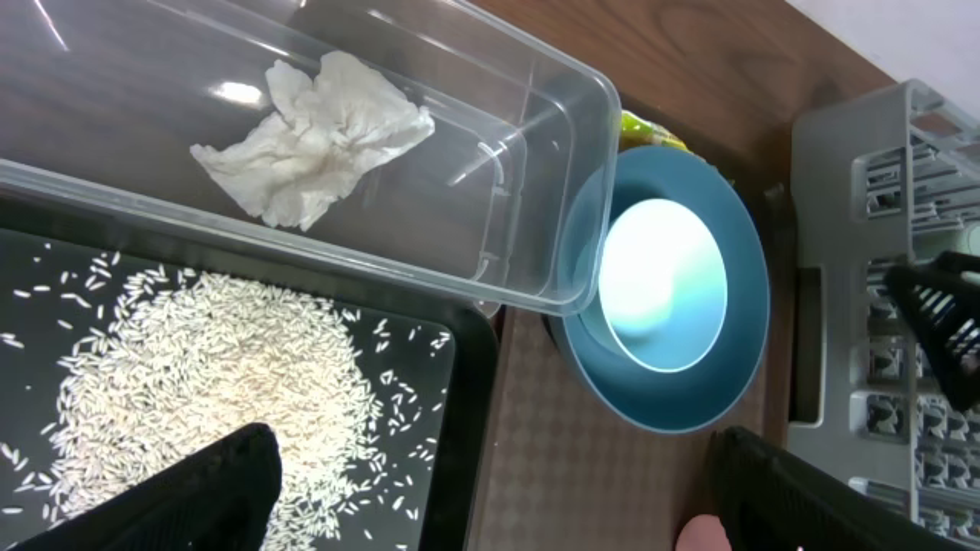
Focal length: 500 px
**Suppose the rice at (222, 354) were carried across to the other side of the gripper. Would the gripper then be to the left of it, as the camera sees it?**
yes

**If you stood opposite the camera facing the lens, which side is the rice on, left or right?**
right

